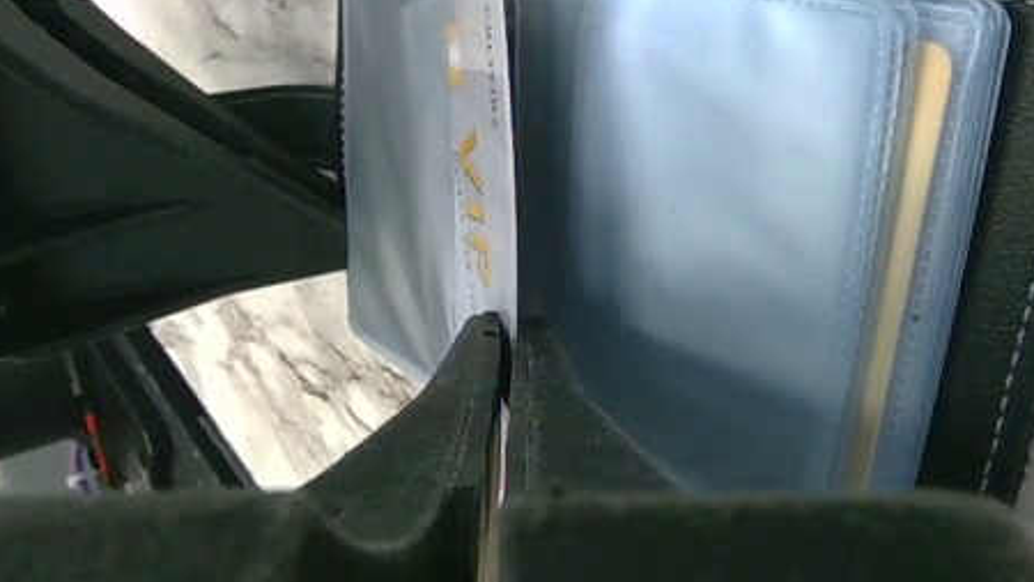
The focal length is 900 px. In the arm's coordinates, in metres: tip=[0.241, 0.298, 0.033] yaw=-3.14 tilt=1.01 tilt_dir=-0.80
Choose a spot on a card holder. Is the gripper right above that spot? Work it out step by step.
Card holder: at (963, 392)
Going straight down, the gripper lands at: (609, 311)
Error right in the image ≈ 0.065 m
Error up in the image ≈ 0.005 m (measured in the arm's xy plane; from this camera angle, the point appears below the landing spot)
Image right, in the arm's axes = (cos(yaw), sin(yaw)) = (cos(-3.14), sin(-3.14)) = (-1.000, -0.002)
Image up, in the arm's axes = (-sin(yaw), cos(yaw)) = (0.002, -1.000)
Move = error right × image right + error up × image up = 0.065 × (-1.000, -0.002) + 0.005 × (0.002, -1.000) = (-0.065, -0.005) m
New position = tip + move = (0.241, 0.298) + (-0.065, -0.005) = (0.176, 0.293) m
Length of the move = √((-0.065)² + (-0.005)²) = 0.065 m
Lined up (within 0.02 m)? 0.065 ≥ 0.02, so no
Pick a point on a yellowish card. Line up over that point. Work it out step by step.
Yellowish card: at (931, 81)
Going straight down, the gripper lands at: (609, 311)
Error right in the image ≈ 0.060 m
Error up in the image ≈ 0.043 m
Image right, in the arm's axes = (cos(yaw), sin(yaw)) = (cos(-3.14), sin(-3.14)) = (-1.000, -0.002)
Image up, in the arm's axes = (-sin(yaw), cos(yaw)) = (0.002, -1.000)
Move = error right × image right + error up × image up = 0.060 × (-1.000, -0.002) + 0.043 × (0.002, -1.000) = (-0.060, -0.043) m
New position = tip + move = (0.241, 0.298) + (-0.060, -0.043) = (0.181, 0.255) m
Length of the move = √((-0.060)² + (-0.043)²) = 0.074 m
Lined up before the move (within 0.02 m)? 0.074 ≥ 0.02, so no
